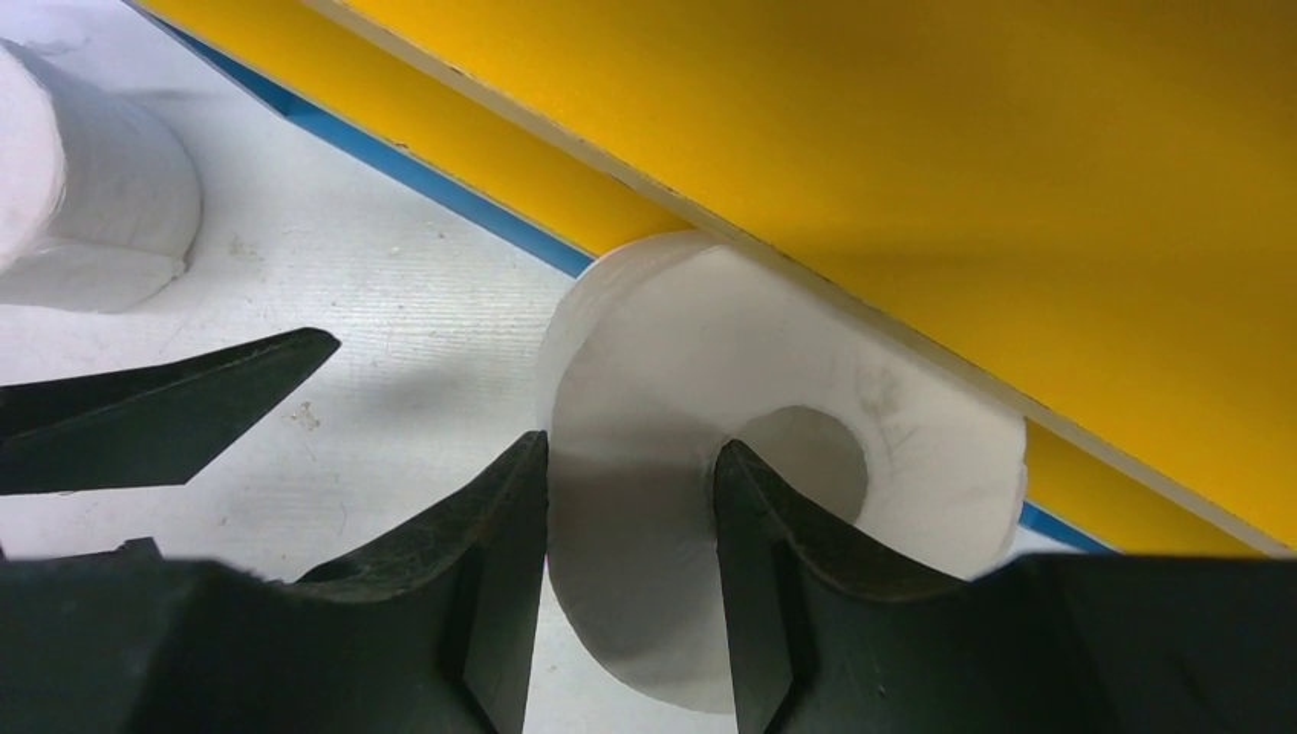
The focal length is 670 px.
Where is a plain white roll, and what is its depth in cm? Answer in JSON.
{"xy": [101, 199], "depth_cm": 28.7}
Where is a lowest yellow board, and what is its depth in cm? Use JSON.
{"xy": [273, 34], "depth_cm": 22.9}
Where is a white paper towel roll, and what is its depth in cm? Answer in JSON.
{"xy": [699, 355], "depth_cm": 13.3}
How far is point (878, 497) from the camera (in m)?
0.144
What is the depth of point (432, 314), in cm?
37.6
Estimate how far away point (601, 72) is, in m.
0.109
